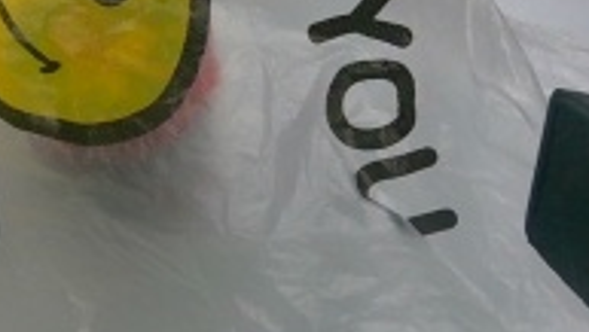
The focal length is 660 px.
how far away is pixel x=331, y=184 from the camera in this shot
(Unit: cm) Roughly 25.5 cm from the viewpoint.
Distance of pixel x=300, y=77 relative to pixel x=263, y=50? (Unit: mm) The distance is about 20 mm.
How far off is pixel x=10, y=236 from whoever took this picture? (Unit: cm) It's roughly 22.8 cm from the lens.
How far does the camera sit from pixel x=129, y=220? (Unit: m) I'd estimate 0.237 m.
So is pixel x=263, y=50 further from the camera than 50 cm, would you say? No.
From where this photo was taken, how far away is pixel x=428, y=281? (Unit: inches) That's 9.4 in.
